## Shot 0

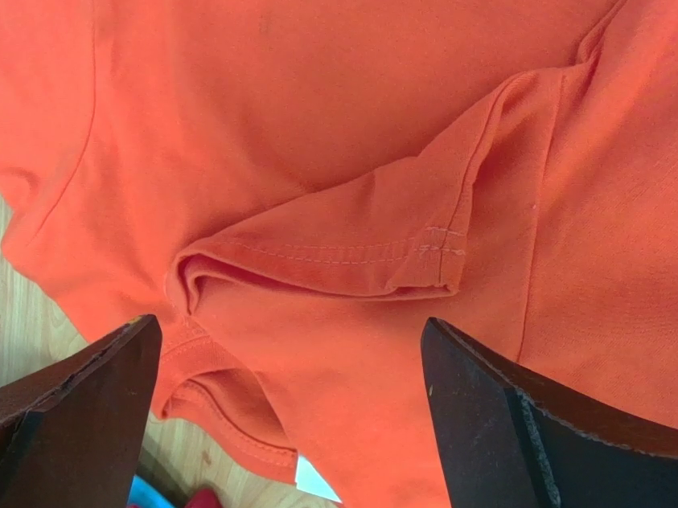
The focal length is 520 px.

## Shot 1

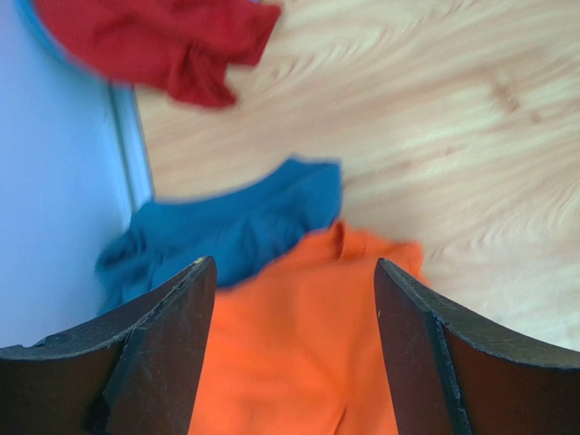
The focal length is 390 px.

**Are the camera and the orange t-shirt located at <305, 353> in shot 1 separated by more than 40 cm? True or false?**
false

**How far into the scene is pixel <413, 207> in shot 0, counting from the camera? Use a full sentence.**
By my estimate, pixel <413, 207> in shot 0 is 18.2 cm from the camera.

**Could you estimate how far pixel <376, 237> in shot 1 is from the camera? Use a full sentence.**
Pixel <376, 237> in shot 1 sits 32.4 cm from the camera.

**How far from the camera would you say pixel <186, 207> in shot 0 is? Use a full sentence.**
The camera's distance to pixel <186, 207> in shot 0 comes out to 23.7 cm.

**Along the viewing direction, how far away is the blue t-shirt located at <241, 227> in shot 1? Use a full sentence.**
The distance from the camera to the blue t-shirt located at <241, 227> in shot 1 is 31.0 cm.

